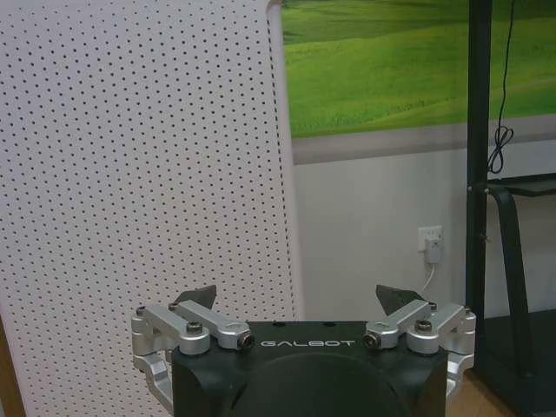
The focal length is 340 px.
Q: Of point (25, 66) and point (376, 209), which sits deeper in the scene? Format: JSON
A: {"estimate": "point (376, 209)"}
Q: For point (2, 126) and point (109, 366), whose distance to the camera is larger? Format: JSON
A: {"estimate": "point (109, 366)"}
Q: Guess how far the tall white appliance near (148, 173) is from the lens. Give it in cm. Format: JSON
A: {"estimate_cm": 58.1}
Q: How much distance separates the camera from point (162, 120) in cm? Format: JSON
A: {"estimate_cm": 56.7}
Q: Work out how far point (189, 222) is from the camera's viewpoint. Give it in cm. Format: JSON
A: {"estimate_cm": 60.1}
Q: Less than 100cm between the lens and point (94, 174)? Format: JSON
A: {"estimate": true}
